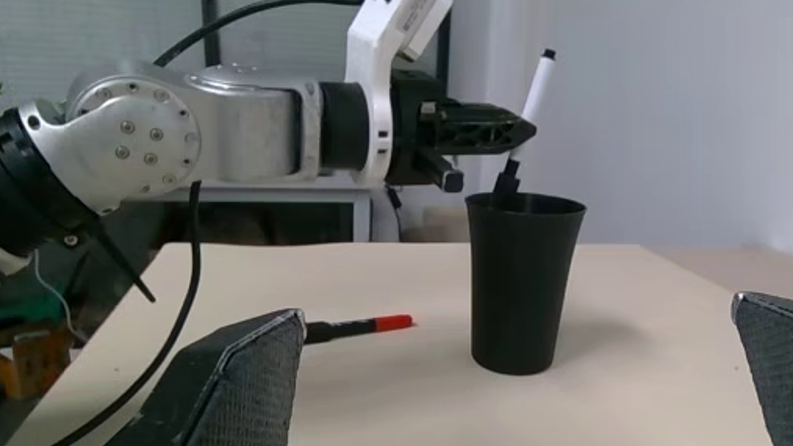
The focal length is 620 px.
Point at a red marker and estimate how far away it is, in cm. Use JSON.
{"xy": [319, 330], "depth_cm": 45.9}
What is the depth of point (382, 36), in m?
0.32
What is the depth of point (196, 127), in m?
0.29
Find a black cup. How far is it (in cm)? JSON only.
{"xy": [515, 299], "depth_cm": 40.7}
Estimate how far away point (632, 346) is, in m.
0.48
